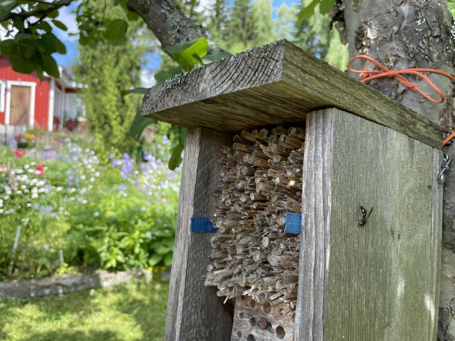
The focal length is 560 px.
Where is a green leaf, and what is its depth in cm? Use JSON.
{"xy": [188, 52], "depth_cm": 51.6}
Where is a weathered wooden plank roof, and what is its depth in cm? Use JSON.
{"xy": [275, 95], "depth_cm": 44.8}
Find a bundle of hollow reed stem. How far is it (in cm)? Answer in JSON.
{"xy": [259, 219], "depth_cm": 48.4}
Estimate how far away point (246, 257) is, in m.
0.49
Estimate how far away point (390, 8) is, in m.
0.51
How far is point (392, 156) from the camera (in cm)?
46.8
